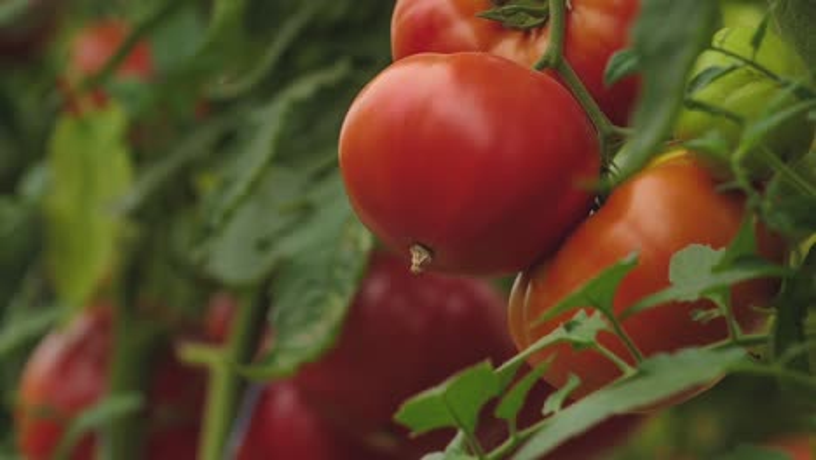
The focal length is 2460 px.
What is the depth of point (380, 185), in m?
0.665
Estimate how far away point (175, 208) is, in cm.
116.8
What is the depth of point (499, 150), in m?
0.660
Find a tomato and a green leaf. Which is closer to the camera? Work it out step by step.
Tomato: at (654, 239), depth ≈ 66.9 cm
Green leaf: at (86, 199), depth ≈ 115.2 cm
Depths: 66.9 < 115.2
Answer: tomato
